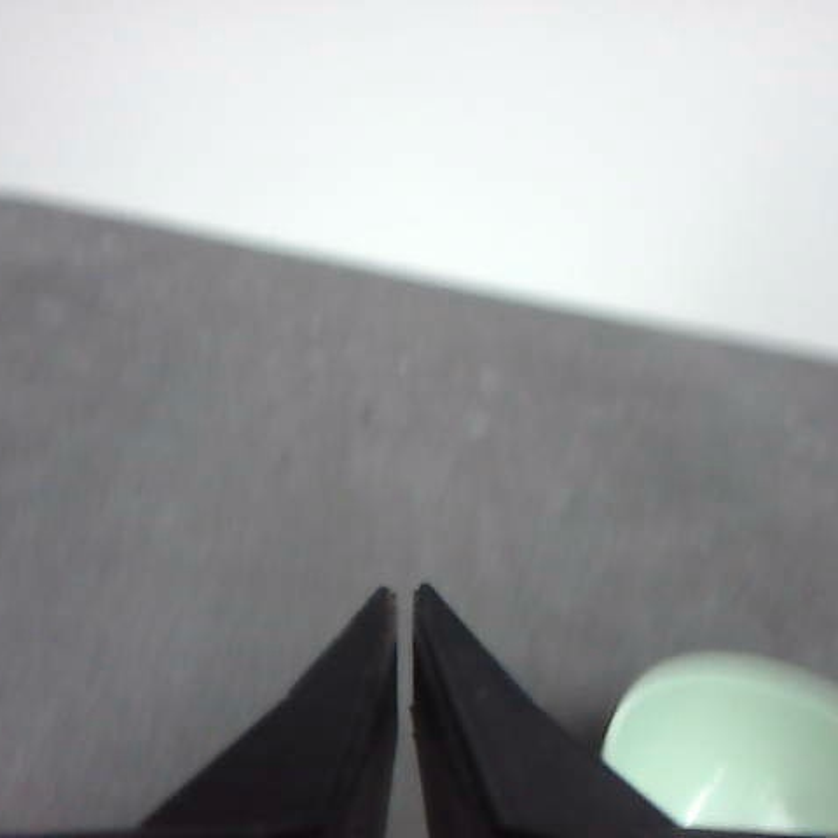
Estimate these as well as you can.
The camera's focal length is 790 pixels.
The green bowl near <732, 741>, relative to the gripper: left side or right side?
right
How much further along its pointing direction must the tool tip go to reach the level of the green bowl near <732, 741>?
5.3 inches
